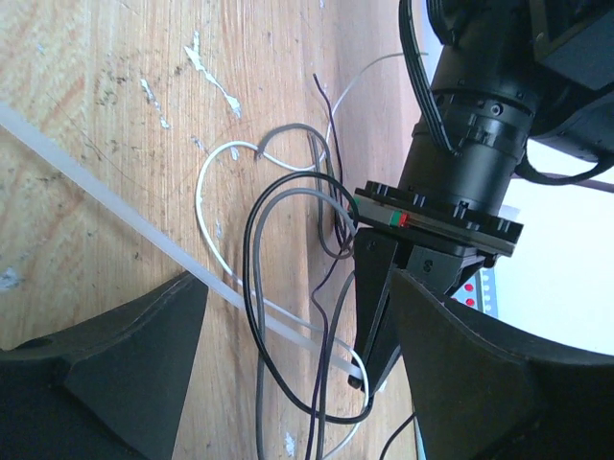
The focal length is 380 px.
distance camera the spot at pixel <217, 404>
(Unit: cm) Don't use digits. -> Sixteen centimetres.
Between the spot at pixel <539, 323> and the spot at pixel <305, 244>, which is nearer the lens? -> The spot at pixel <305, 244>.
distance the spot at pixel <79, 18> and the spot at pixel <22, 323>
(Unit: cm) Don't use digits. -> Nine centimetres.
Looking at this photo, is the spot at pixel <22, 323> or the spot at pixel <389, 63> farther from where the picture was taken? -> The spot at pixel <389, 63>.
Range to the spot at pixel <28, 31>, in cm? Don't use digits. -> Eleven centimetres.
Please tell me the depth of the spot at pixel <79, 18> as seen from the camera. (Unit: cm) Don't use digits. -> Twelve centimetres.
